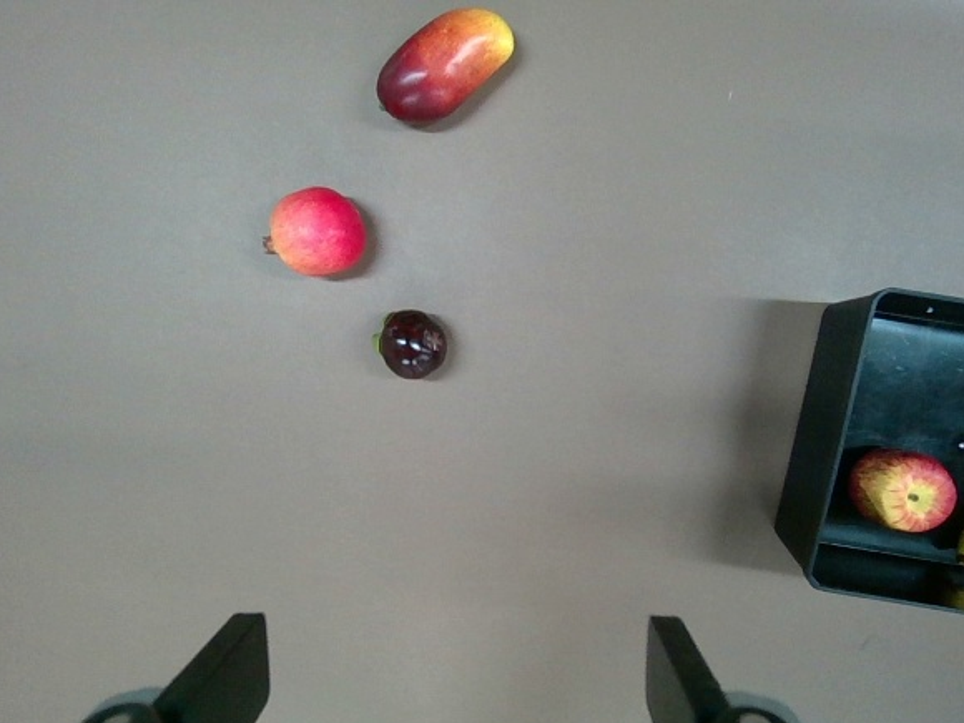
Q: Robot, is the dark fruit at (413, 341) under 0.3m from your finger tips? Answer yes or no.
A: No
